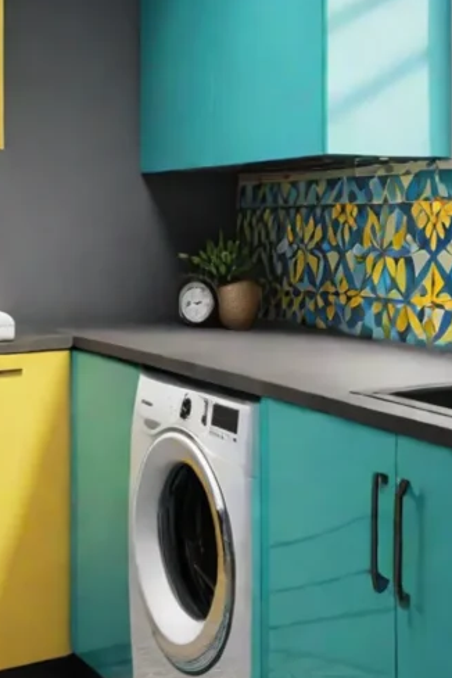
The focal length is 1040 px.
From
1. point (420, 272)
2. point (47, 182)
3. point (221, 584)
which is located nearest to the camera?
point (221, 584)

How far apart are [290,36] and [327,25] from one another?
15 centimetres

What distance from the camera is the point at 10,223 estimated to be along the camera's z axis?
3.18 m

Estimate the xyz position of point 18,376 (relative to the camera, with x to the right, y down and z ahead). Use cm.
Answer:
(-53, 9, 277)

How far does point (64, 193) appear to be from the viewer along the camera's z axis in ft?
10.7

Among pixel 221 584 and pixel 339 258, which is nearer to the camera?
pixel 221 584

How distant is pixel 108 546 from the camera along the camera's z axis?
2708mm

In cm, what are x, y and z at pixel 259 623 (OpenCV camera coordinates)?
(7, 56, 212)

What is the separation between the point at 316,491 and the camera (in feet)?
6.32

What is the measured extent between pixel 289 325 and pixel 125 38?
1.07 metres

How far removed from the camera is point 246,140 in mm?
2713

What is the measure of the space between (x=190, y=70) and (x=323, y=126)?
0.75 meters

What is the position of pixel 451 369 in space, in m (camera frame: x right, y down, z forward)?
(0.50, 0.07, 2.28)

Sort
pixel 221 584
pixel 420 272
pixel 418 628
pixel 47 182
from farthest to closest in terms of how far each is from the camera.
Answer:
pixel 47 182
pixel 420 272
pixel 221 584
pixel 418 628

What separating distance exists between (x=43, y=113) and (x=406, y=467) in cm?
197

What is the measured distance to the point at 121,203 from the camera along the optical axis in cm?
337

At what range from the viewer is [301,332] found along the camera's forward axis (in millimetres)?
3039

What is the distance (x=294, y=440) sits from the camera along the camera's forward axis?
199 centimetres

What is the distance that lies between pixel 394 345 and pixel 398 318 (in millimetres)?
106

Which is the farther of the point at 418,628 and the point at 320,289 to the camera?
the point at 320,289

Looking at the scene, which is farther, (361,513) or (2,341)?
(2,341)

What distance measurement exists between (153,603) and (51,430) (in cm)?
61

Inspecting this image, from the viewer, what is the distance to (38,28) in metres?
3.17
